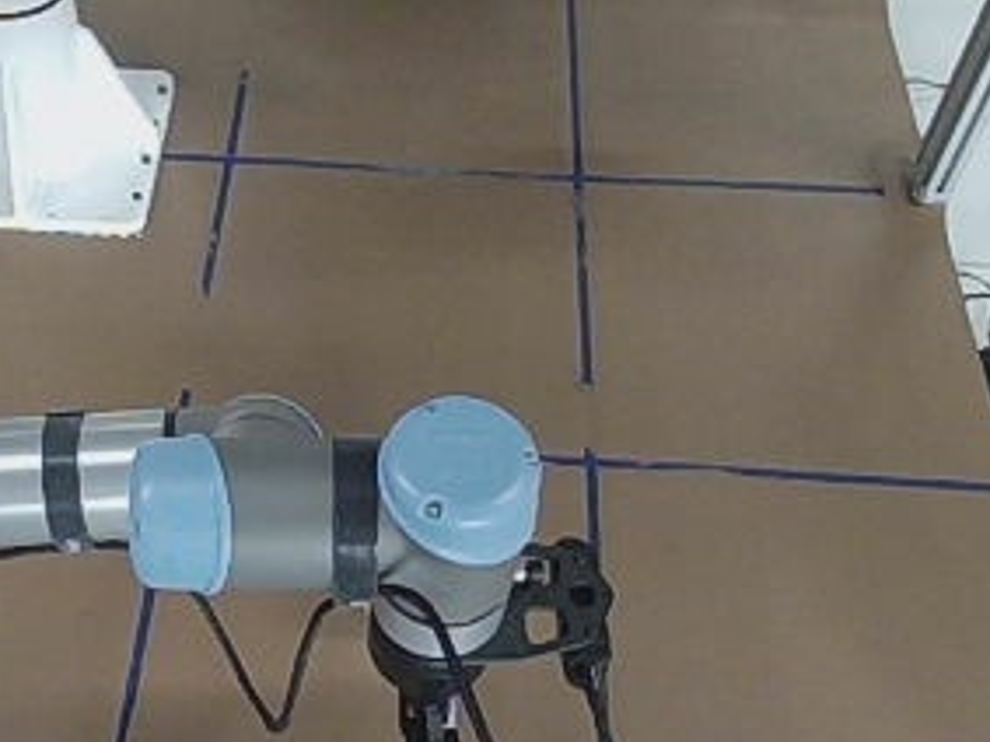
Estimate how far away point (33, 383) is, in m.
1.291
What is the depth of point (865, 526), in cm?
119.7
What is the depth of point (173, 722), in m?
1.085
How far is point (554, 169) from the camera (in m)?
1.475
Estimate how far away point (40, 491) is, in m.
0.722
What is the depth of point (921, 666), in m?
1.113
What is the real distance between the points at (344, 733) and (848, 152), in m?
0.932
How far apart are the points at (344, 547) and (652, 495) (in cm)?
67.4
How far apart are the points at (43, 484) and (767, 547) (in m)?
0.724
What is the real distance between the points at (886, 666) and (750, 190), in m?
0.595
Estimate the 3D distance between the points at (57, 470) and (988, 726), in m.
0.813
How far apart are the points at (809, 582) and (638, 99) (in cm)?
67.7
